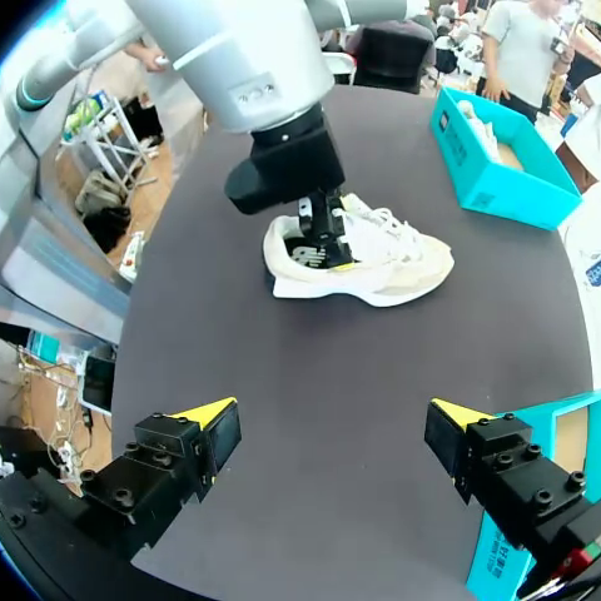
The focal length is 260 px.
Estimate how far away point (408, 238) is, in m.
0.347
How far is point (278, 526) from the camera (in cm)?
28.0
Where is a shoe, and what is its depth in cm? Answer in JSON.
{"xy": [398, 263], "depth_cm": 34.0}
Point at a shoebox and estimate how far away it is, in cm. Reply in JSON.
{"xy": [537, 194], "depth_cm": 39.1}
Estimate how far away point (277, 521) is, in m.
0.283
